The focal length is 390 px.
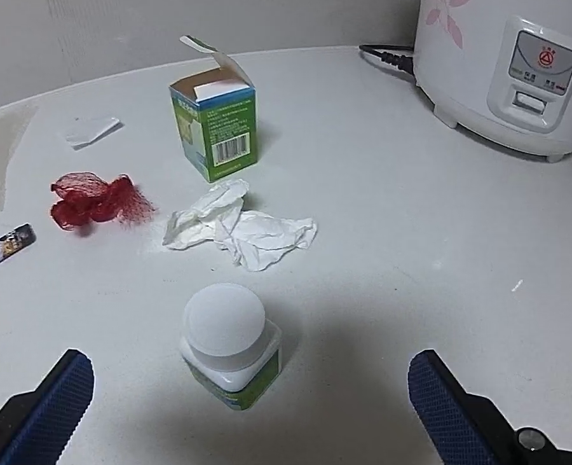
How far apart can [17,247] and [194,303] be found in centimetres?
20.8

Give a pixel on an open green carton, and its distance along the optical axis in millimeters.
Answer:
[218, 128], 286 millimeters

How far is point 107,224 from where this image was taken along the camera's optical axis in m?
0.290

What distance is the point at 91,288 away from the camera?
25.0 centimetres

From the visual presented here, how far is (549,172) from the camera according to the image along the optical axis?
0.344 metres

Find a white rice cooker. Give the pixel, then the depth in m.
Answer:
(525, 36), 0.247 m

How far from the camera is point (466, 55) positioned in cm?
30.4

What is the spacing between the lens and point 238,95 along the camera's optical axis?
0.907ft

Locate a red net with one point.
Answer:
(95, 201)

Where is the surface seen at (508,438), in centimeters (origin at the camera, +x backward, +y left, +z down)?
(-6.6, -4.9, 4.4)

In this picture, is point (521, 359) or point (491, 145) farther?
point (491, 145)

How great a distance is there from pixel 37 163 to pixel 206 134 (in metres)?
0.211

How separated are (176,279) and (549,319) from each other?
0.271 meters

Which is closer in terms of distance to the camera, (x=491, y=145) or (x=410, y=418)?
(x=410, y=418)

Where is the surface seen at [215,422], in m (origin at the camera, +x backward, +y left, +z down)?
(-0.195, 0.038, 0.104)

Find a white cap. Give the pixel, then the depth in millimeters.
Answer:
[232, 341], 157 millimeters

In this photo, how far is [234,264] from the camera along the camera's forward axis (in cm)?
26.5

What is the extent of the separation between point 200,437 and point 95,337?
9.7 cm

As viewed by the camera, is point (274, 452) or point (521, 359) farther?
point (521, 359)

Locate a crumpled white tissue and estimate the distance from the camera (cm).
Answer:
(241, 228), 27.2 cm

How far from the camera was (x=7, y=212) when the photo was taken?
0.988 feet

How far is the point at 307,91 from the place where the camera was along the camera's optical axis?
16.59 inches
